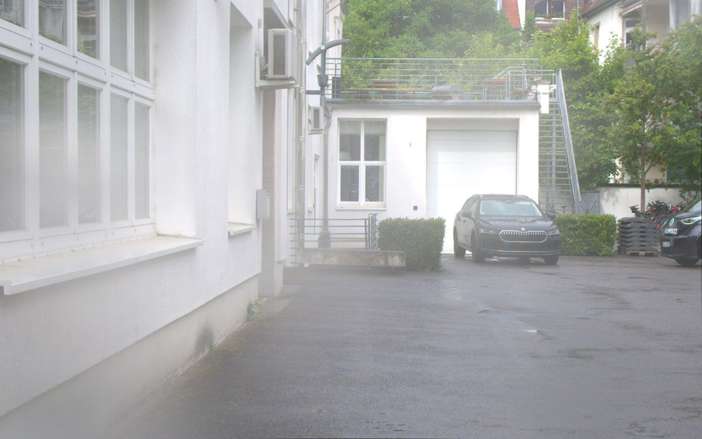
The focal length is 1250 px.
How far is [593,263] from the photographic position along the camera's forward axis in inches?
1081

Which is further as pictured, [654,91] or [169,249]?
[654,91]

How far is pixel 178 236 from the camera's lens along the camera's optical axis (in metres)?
9.73

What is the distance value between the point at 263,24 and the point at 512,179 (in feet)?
69.3

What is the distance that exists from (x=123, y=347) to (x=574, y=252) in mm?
24950

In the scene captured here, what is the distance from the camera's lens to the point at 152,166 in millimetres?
9635

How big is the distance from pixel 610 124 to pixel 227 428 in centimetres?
3890

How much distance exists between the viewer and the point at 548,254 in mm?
26041

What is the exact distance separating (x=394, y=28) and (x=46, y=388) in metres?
56.0

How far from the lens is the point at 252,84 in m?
13.3

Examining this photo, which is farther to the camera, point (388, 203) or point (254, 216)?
point (388, 203)

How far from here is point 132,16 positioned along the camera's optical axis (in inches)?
349

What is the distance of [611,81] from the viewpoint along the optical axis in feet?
147

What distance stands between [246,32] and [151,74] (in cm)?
350

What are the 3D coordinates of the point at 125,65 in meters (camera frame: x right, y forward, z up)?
(-1.72, 9.67, 1.15)

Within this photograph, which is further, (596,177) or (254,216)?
(596,177)

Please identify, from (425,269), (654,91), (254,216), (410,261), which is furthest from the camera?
(654,91)

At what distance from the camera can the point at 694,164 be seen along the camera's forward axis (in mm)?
40732

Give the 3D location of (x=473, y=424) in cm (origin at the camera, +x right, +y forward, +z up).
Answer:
(78, 782, -130)

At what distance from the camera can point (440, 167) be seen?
33.9m

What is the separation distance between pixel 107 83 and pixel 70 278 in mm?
2218

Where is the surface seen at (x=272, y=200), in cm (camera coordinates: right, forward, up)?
(-82, 1361, 16)

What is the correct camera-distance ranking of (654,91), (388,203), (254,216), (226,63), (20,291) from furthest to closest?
(654,91) → (388,203) → (254,216) → (226,63) → (20,291)
